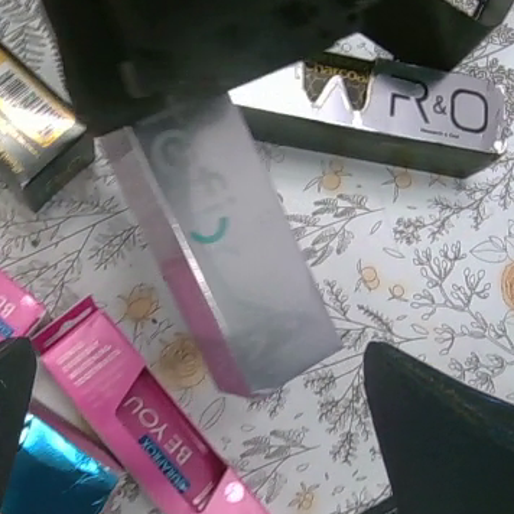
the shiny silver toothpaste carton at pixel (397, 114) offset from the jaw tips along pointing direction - 0.19 meters.
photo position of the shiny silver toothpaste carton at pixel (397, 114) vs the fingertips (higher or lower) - Higher.
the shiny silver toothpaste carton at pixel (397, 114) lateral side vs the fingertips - Right.
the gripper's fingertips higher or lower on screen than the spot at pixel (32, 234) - Lower.
